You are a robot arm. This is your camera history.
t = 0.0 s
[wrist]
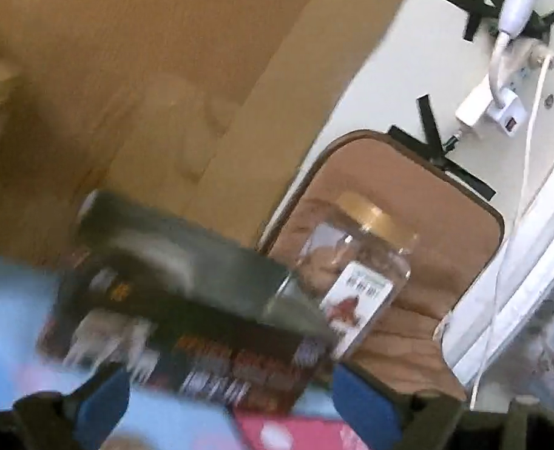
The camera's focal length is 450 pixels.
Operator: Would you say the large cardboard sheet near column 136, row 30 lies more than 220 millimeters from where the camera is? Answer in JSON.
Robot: {"estimate": true}
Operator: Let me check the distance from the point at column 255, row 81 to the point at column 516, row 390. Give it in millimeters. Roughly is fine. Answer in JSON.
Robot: {"estimate_mm": 602}
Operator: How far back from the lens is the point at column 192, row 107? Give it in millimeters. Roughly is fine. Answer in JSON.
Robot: {"estimate_mm": 391}
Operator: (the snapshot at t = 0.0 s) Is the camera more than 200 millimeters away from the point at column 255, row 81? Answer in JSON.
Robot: {"estimate": true}
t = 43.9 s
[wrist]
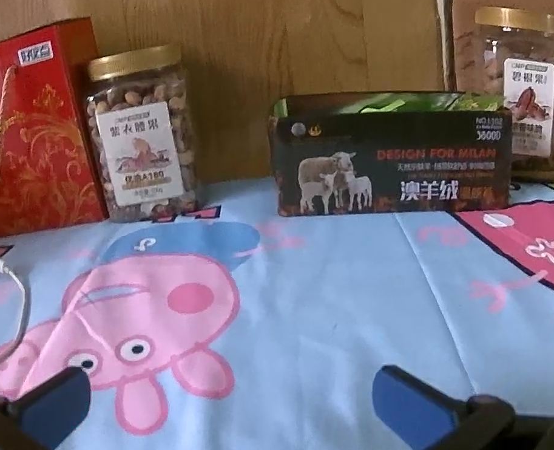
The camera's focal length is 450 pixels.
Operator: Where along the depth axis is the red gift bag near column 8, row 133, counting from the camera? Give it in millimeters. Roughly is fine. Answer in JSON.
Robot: {"estimate_mm": 361}
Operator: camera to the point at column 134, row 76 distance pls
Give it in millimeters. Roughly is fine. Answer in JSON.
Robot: {"estimate_mm": 357}
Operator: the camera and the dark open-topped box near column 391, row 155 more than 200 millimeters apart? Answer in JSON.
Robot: {"estimate": true}
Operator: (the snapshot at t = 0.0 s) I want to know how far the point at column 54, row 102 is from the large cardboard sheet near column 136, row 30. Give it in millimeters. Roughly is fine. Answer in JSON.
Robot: {"estimate_mm": 91}
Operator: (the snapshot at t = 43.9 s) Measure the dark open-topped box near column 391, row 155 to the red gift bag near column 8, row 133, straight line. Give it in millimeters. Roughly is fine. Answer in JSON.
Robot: {"estimate_mm": 336}
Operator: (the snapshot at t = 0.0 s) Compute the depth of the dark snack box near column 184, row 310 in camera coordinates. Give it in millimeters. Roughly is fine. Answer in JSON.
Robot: {"estimate_mm": 271}
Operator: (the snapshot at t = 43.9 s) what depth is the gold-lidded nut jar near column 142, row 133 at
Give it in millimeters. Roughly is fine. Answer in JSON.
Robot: {"estimate_mm": 367}
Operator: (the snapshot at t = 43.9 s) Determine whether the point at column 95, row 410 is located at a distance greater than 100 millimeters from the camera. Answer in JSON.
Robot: {"estimate": true}
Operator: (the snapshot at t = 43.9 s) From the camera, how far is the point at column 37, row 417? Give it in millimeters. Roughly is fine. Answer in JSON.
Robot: {"estimate_mm": 88}
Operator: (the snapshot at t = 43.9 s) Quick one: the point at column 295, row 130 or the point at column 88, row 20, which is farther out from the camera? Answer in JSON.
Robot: {"estimate": "point at column 88, row 20"}
